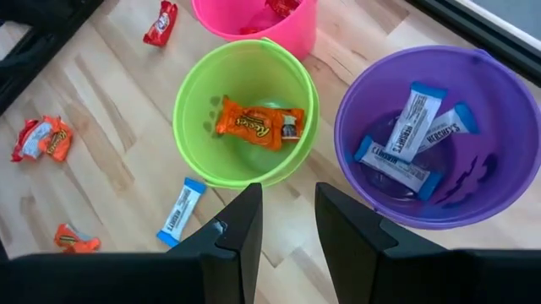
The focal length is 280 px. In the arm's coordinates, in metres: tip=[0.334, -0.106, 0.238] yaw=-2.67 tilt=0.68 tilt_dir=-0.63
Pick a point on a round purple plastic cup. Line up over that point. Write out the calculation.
Round purple plastic cup: pixel (493, 160)
Spot straight below the gripper: (345, 210)
Offset right in the image ≈ 0.133 m
Offset up in the image ≈ 0.041 m
Image right, in the arm's axes = (cos(yaw), sin(yaw)) = (cos(-2.67), sin(-2.67)) = (-0.891, -0.454)
Image up, in the arm's axes = (-sin(yaw), cos(yaw)) = (0.454, -0.891)
Move = offset right · image right + offset up · image up = 0.133 · (-0.891, -0.454) + 0.041 · (0.454, -0.891) = (-0.100, -0.097) m
New position = tip + move = (0.334, -0.106) + (-0.100, -0.097) = (0.234, -0.203) m
Length of the move = √((-0.100)² + (-0.097)²) = 0.139 m
Lined up already (within 0.02 m)? 0.139 ≥ 0.02, so no
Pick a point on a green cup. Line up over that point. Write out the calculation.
Green cup: pixel (250, 71)
Spot straight below the gripper: (345, 210)
Offset right in the image ≈ -0.093 m
Offset up in the image ≈ 0.157 m
Image right, in the arm's axes = (cos(yaw), sin(yaw)) = (cos(-2.67), sin(-2.67)) = (-0.891, -0.454)
Image up, in the arm's axes = (-sin(yaw), cos(yaw)) = (0.454, -0.891)
Move = offset right · image right + offset up · image up = -0.093 · (-0.891, -0.454) + 0.157 · (0.454, -0.891) = (0.154, -0.098) m
New position = tip + move = (0.334, -0.106) + (0.154, -0.098) = (0.488, -0.204) m
Length of the move = √(0.154² + (-0.098)²) = 0.183 m
Lined up already (within 0.02 m)? 0.183 ≥ 0.02, so no
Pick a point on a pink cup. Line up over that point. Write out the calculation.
Pink cup: pixel (224, 15)
Spot straight below the gripper: (345, 210)
Offset right in the image ≈ -0.135 m
Offset up in the image ≈ 0.251 m
Image right, in the arm's axes = (cos(yaw), sin(yaw)) = (cos(-2.67), sin(-2.67)) = (-0.891, -0.454)
Image up, in the arm's axes = (-sin(yaw), cos(yaw)) = (0.454, -0.891)
Move = offset right · image right + offset up · image up = -0.135 · (-0.891, -0.454) + 0.251 · (0.454, -0.891) = (0.234, -0.162) m
New position = tip + move = (0.334, -0.106) + (0.234, -0.162) = (0.568, -0.268) m
Length of the move = √(0.234² + (-0.162)²) = 0.285 m
Lined up already (within 0.02 m)? 0.285 ≥ 0.02, so no
